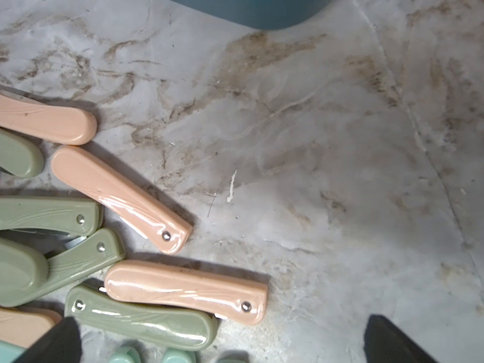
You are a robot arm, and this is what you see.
Q: Hey, if I nudge the gripper 2 centimetres forward, are the fingertips going to end up past the green knife located at <140, 317>?
A) No
B) Yes
A: A
Q: Which side of the jaws is the pink knife located at <185, 289> on in the picture, left or right?
A) left
B) right
A: A
Q: Hey, how would you shift the pink knife located at <185, 289> so it ends up where the green knife located at <140, 317> is? Use the camera's left/right, up/down and forward/back.
A) left: 2.8 centimetres, down: 1.8 centimetres, forward: 0.5 centimetres
B) right: 2.8 centimetres, down: 1.8 centimetres, forward: 0.5 centimetres
A: A
